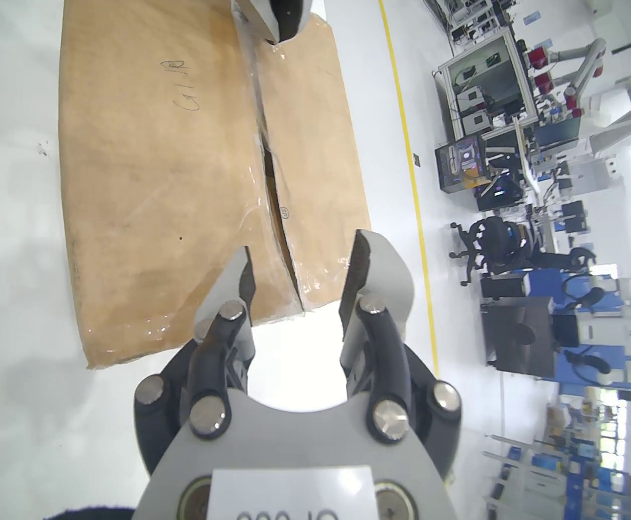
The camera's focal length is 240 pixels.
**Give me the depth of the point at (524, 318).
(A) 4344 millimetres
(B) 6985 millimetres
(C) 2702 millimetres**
C

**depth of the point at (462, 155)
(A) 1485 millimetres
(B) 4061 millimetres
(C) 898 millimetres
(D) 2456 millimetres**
D

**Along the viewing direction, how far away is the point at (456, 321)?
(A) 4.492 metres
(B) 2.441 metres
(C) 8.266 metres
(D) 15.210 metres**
B

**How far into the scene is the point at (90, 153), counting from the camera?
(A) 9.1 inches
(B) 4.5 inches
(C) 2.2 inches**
B

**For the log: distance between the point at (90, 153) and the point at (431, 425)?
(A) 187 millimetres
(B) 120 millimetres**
A

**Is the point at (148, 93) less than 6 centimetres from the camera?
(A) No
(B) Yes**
A

